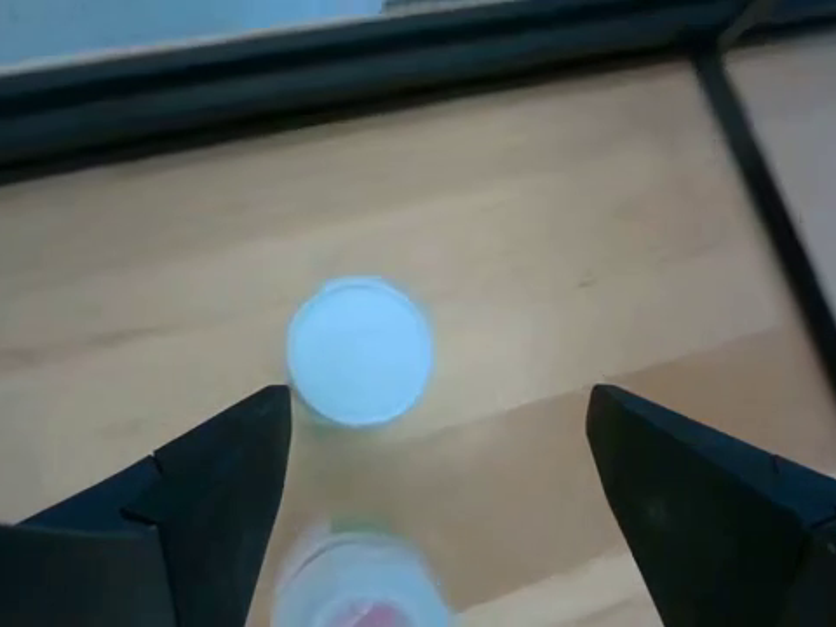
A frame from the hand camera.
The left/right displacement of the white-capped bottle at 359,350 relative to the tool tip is 0.015 meters to the left.
